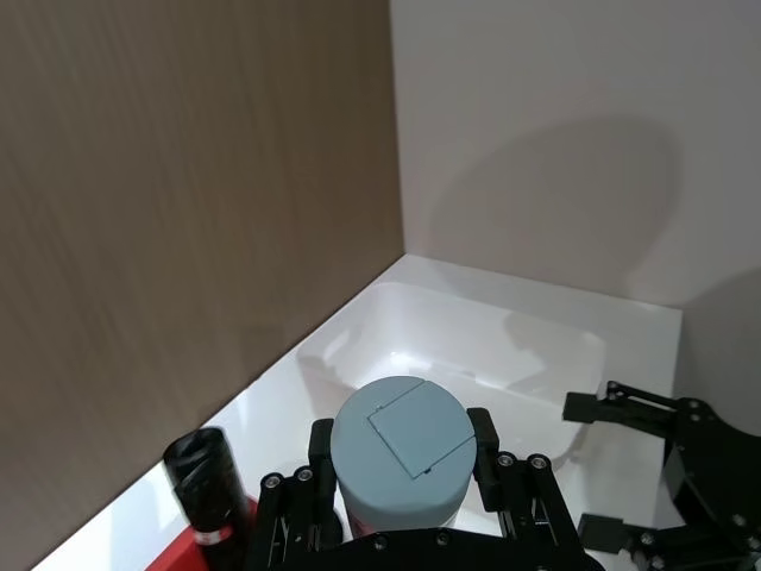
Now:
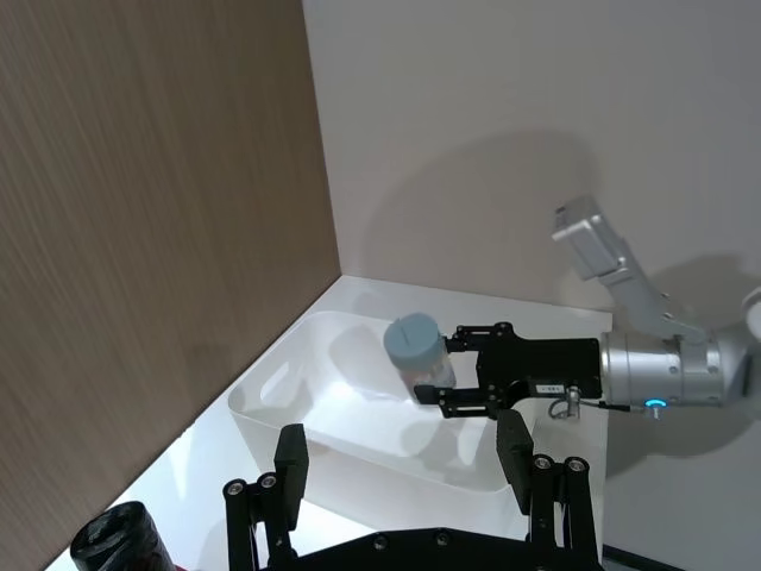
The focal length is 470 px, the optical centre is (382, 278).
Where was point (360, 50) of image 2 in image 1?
[442, 29]
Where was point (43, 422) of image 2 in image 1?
[136, 356]
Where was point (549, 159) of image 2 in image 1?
[629, 146]
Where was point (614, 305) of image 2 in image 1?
[685, 303]
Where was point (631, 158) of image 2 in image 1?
[720, 148]
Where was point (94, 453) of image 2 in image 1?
[175, 391]
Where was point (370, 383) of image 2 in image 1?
[428, 356]
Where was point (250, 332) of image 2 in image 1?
[316, 298]
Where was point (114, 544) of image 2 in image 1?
[198, 458]
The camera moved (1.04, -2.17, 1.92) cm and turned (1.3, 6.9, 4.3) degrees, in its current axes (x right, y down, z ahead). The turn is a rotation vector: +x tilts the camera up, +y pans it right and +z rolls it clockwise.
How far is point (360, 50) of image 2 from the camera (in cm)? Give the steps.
In image 1: (442, 29)
Lens distortion: small
With the camera's turn undone = (442, 29) rotated by (-1.3, -6.9, -4.3) degrees = (367, 42)
Disparity in y = 42 - 50 = -8 px, too small to triangulate
Depth ≈ 69.8 cm
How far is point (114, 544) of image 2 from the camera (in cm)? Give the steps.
In image 1: (198, 458)
Lens distortion: small
With the camera's turn undone = (198, 458) rotated by (-1.3, -6.9, -4.3) degrees = (143, 497)
Disparity in y = 497 - 544 = -47 px
Pixels from centre = 497 - 278 = 219 px
Depth = (focal length × move down - pixels from centre × move ahead) / disparity = (470 × (-2.17) - 219 × 1.92) / (-47) = (-1019.9 - 420.48) / (-47) = -1440.38 / (-47) = 30.6 cm
